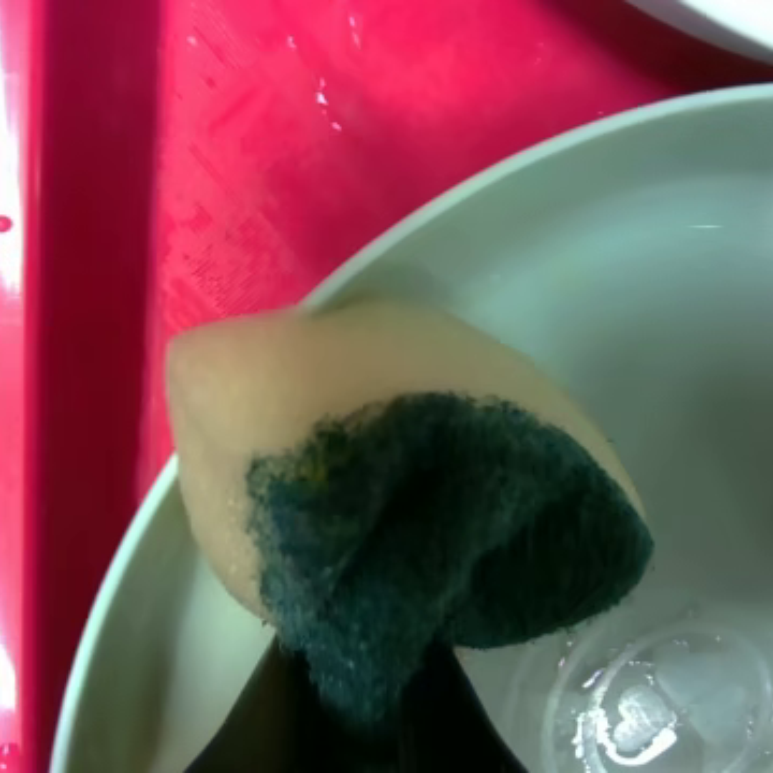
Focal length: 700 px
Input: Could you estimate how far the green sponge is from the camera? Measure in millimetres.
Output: Roughly 75 millimetres from the viewpoint.
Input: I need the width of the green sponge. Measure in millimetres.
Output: Looks like 39 millimetres.
